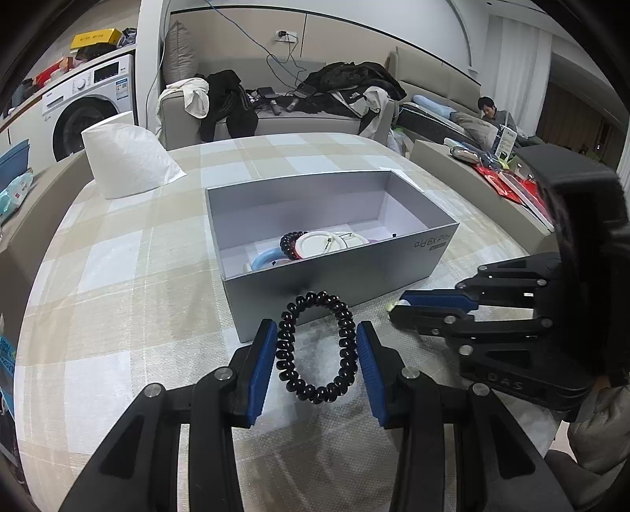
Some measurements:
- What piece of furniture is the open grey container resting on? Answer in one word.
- Table
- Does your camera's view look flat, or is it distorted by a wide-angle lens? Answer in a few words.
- Distorted by a wide-angle lens
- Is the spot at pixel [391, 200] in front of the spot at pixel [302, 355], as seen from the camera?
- No.
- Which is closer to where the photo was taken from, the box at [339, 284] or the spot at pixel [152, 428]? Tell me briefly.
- Closer: the spot at pixel [152, 428]
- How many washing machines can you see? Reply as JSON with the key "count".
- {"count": 1}
